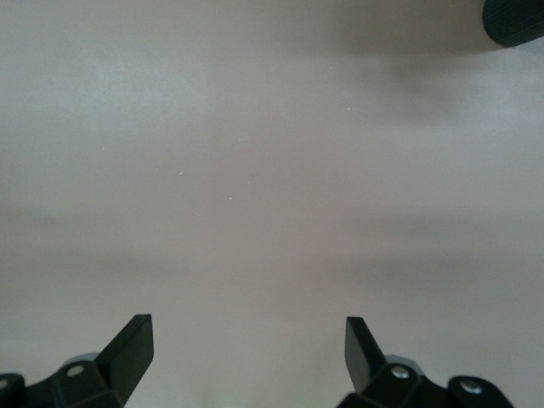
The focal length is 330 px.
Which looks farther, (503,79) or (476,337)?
(476,337)

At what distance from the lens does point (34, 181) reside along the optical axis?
0.539 meters

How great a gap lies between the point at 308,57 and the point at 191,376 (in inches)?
23.24

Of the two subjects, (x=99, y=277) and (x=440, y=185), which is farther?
(x=99, y=277)

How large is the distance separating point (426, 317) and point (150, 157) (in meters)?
0.539

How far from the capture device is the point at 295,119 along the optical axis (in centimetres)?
50.9

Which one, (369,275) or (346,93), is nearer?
(346,93)

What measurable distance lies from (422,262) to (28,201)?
0.669 meters

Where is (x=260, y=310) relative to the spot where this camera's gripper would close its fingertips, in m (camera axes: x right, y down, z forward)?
(-0.013, 0.125, 0.412)

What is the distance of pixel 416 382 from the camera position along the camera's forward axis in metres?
0.100

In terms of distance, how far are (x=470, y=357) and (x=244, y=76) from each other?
0.619 metres

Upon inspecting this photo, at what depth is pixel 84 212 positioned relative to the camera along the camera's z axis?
0.548 meters

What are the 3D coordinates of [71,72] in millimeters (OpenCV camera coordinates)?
(-312, -205, 503)

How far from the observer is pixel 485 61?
0.487 meters

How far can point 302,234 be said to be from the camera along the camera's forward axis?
546 millimetres

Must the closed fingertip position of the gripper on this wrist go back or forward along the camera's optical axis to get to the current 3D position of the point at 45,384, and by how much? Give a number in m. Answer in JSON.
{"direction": "back", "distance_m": 0.059}

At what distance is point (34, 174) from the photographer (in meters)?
0.537

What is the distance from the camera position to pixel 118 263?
0.565 metres

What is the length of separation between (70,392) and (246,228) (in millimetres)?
449

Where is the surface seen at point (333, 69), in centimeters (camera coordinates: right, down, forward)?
(9.0, -20.5, 49.3)

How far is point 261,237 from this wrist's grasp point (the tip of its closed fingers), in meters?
0.385

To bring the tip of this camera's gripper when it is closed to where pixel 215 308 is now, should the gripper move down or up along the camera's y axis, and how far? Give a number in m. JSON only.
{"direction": "down", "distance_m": 0.121}

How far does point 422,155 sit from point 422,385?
475mm

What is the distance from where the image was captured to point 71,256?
0.565 m

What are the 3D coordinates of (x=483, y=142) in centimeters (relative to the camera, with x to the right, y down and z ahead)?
(32.7, -9.9, 51.0)
